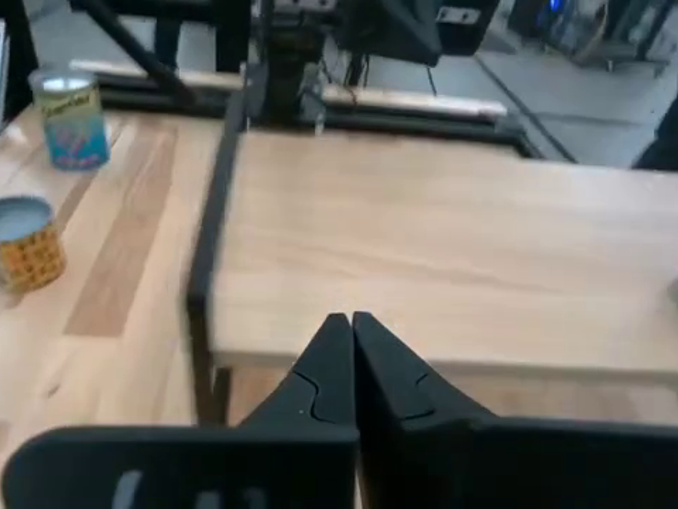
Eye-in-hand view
To be in the horizontal centre of the wrist-camera image, the teal-and-white can at (64, 89) would need to be nudged to the right.
In image terms, the vertical direction the short metal can at (12, 224) must move to reach the teal-and-white can at (64, 89) is up.
